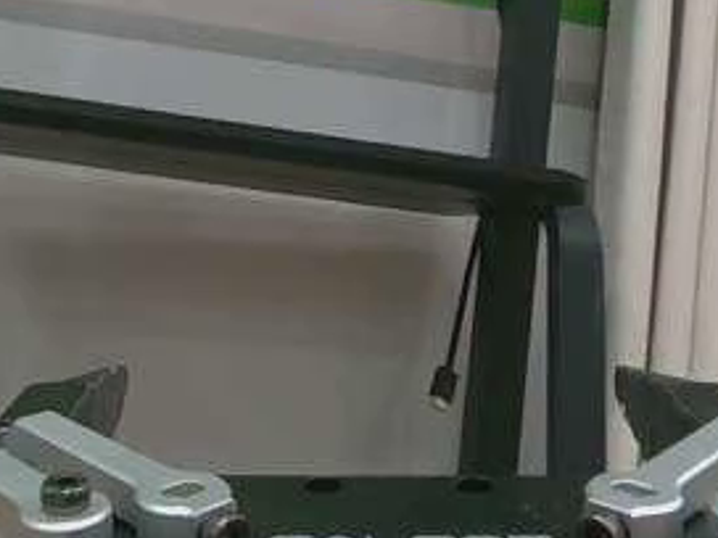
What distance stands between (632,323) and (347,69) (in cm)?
34.9

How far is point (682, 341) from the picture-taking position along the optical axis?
904mm

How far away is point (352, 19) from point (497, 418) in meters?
0.394

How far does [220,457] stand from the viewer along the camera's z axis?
95.9cm

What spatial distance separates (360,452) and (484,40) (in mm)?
416

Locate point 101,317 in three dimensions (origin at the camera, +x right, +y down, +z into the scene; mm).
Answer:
(-233, 43, 935)

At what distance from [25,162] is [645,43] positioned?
565 mm

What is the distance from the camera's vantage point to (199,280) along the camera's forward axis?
3.127ft

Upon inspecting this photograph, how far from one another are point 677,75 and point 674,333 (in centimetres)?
22.7

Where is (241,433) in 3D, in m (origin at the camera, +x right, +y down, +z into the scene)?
(-0.109, 0.150, 0.968)

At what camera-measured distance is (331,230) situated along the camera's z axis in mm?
981

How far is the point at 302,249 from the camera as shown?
975 mm

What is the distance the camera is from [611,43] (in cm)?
97.8

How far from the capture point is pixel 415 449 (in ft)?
3.305

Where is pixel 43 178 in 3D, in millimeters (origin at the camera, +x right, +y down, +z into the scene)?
(-285, -82, 917)

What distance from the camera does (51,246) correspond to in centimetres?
92.1

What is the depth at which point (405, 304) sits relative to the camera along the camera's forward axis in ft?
3.281

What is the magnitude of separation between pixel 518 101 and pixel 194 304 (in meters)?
0.347
